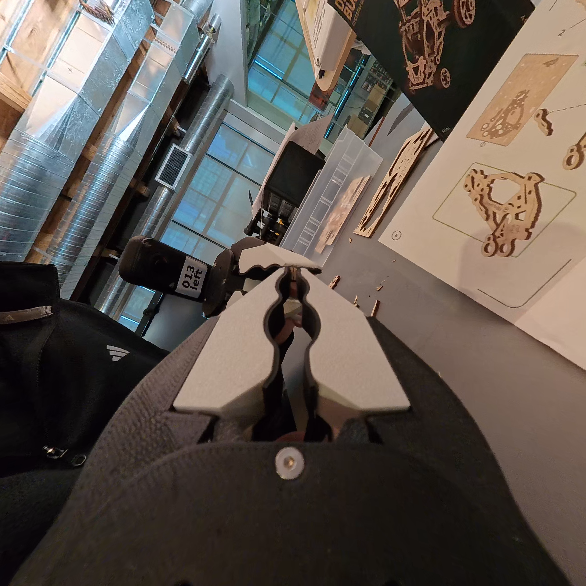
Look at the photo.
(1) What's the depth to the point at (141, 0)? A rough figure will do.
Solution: roughly 223 centimeters
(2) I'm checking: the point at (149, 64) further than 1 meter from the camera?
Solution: yes
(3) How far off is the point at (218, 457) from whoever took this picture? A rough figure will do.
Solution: roughly 5 centimeters
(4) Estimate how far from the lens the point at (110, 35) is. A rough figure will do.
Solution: roughly 214 centimeters
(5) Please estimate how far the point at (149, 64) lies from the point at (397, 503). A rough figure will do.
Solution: roughly 423 centimeters
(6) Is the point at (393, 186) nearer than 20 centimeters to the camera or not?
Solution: no
